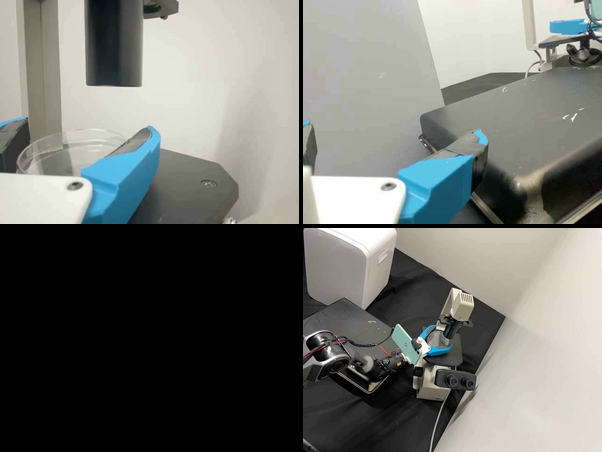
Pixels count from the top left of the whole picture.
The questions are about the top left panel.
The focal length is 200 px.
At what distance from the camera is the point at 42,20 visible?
22.0 cm

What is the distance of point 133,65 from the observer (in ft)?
0.433

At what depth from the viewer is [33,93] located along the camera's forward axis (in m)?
0.229

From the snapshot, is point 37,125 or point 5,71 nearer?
point 37,125

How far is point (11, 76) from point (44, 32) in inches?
24.52

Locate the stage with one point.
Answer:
(187, 186)

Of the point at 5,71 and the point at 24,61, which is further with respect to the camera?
the point at 5,71

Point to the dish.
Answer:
(65,146)

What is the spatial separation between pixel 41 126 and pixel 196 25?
0.393 meters

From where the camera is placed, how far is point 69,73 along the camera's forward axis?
66.1 cm

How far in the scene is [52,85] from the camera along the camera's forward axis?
0.242 metres

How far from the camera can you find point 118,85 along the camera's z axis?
128 millimetres

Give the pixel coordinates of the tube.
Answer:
(114, 42)

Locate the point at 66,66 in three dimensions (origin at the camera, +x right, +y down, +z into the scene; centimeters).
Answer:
(-27.0, -14.5, 66.0)

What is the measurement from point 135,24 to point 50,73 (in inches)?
5.93

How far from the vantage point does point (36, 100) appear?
23.3 cm

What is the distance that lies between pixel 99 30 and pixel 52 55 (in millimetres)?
136

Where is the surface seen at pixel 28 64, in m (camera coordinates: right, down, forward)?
(-0.129, -0.050, 0.219)

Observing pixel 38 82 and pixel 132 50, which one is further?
pixel 38 82

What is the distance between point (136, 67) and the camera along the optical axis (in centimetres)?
13.4
